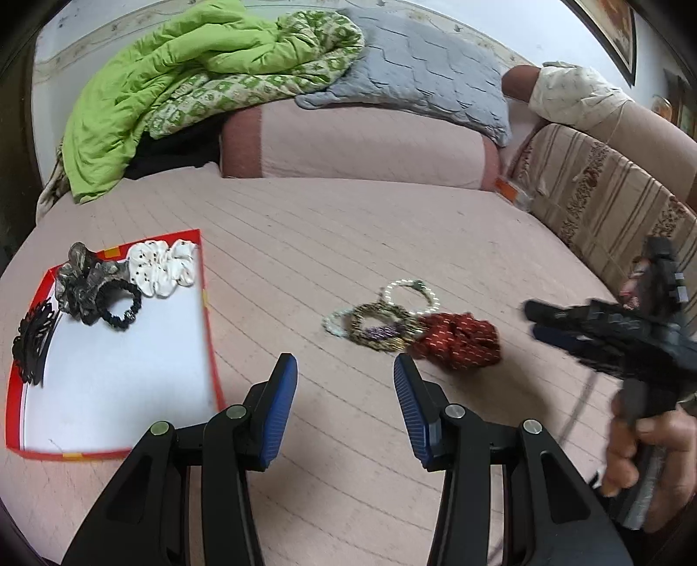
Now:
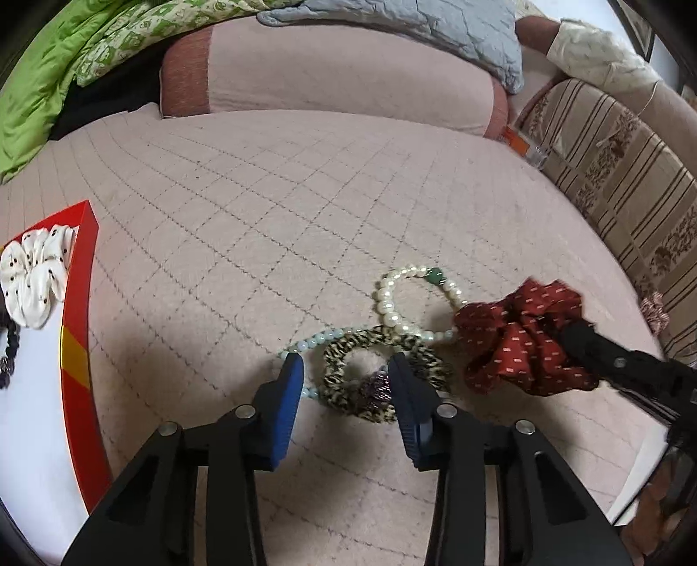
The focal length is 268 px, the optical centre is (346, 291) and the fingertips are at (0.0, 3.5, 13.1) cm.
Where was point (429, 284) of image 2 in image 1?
[414, 290]
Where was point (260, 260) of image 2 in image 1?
[316, 274]
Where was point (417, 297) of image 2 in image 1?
[406, 296]
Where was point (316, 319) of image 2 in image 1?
[347, 302]
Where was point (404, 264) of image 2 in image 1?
[398, 279]
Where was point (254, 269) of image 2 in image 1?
[312, 278]
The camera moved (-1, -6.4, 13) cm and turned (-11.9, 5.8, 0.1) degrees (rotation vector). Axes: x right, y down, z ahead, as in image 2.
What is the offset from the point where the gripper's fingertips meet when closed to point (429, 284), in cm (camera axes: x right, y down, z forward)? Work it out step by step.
Match in image 1: (414, 290)
Lens distortion: small
Without the rotation = (414, 290) rotated by (11.9, -5.8, -0.1) degrees = (387, 234)
Shift in y = 234 - 284 = -50 px
Pixels from centre = 234 - 291 = -57 px
Depth = (focal length * move down - pixels from centre * move ahead) / shift = (268 * (-6.4) - (-57) * 13) / (-50) = (-1715.2 - (-741)) / (-50) = -974.2 / (-50) = 19.5 cm
Right of the camera = (x - centre x) * depth / focal length = (429 - 346) * 19.5 / 268 = 6.0 cm
Down from the camera = (y - centre y) * depth / focal length = (284 - 291) * 19.5 / 268 = -0.5 cm
From the fingertips = (right, down, depth) - fingertips = (6.0, -0.5, 19.5) - (0.0, 3.5, 13.1) = (6.0, -4.0, 6.4) cm
Would the fingertips close on that exact spot? no
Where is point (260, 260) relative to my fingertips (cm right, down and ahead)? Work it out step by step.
Match in image 1: (316, 274)
Lens distortion: small
Without the rotation = (316, 274) rotated by (11.9, -5.8, -0.1) degrees = (286, 216)
Shift in y = 216 - 260 = -44 px
Pixels from centre = 216 - 291 = -75 px
Depth = (focal length * move down - pixels from centre * move ahead) / shift = (268 * (-6.4) - (-75) * 13) / (-44) = (-1715.2 - (-975)) / (-44) = -740.2 / (-44) = 16.8 cm
Right of the camera ~ -5.7 cm
Down from the camera ~ -2.0 cm
From the fingertips = (right, down, depth) - fingertips = (-5.7, -2.0, 16.8) - (0.0, 3.5, 13.1) = (-5.7, -5.5, 3.7) cm
Would the fingertips close on that exact spot? no
